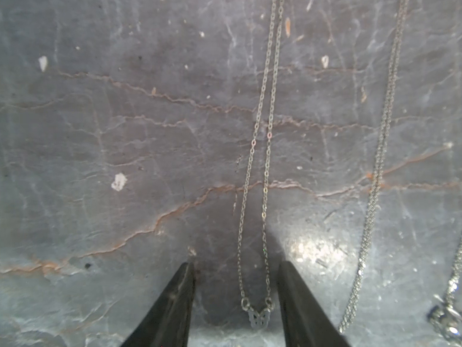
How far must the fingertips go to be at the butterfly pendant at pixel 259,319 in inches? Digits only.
1.0
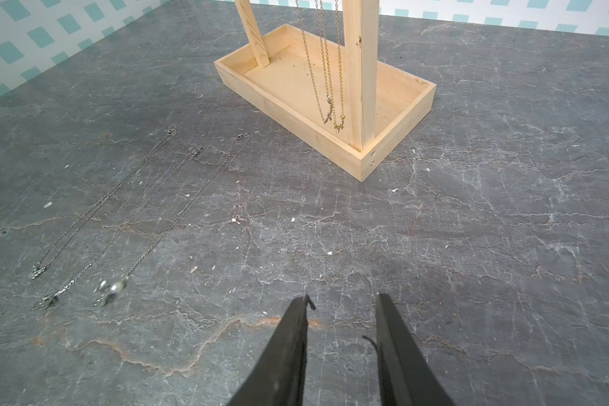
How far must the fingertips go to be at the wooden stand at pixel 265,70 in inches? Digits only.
16.9
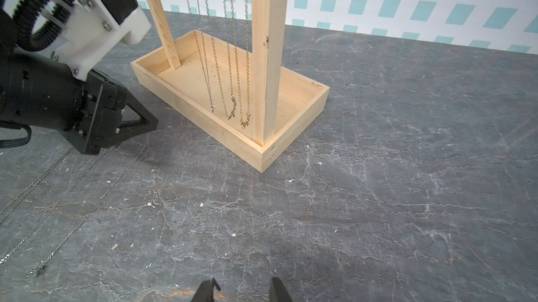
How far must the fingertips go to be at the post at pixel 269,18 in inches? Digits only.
6.9
